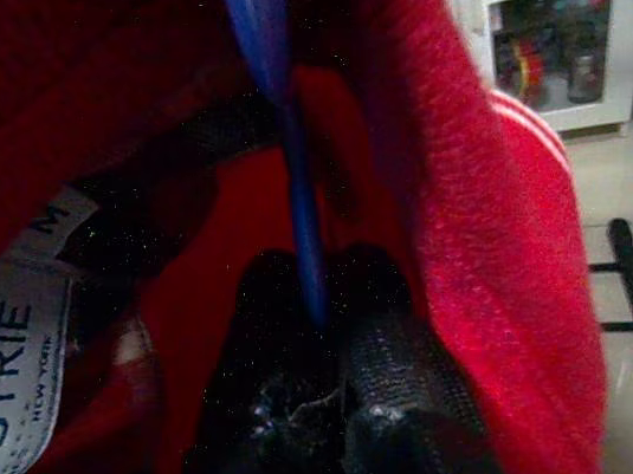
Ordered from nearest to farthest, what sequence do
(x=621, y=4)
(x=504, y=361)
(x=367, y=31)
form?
(x=367, y=31), (x=504, y=361), (x=621, y=4)

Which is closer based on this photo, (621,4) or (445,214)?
(445,214)

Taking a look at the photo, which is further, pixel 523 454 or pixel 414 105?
pixel 523 454

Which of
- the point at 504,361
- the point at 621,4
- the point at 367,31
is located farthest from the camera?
the point at 621,4

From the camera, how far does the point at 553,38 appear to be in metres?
0.950

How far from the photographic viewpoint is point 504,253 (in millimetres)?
78

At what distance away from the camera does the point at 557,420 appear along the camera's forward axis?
0.093 m

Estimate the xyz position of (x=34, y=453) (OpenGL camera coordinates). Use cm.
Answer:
(-6.5, -5.0, -10.7)

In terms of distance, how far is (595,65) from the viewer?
0.957 m

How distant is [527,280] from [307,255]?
38 millimetres

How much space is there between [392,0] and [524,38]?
1052mm

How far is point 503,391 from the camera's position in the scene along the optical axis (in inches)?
3.48

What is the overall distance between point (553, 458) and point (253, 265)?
0.068 metres

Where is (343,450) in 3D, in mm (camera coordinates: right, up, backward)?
(3, -27, -61)

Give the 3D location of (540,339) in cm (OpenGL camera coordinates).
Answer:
(4.0, -1.8, -8.7)

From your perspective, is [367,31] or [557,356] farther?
[557,356]

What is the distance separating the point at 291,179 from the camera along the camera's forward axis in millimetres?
72

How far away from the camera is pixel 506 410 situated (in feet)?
0.293

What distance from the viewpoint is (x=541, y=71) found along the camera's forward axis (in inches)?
38.65

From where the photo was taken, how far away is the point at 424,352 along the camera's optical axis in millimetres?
63

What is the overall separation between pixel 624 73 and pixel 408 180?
1093mm

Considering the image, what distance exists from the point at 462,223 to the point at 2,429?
0.100 m

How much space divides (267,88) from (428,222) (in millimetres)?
33
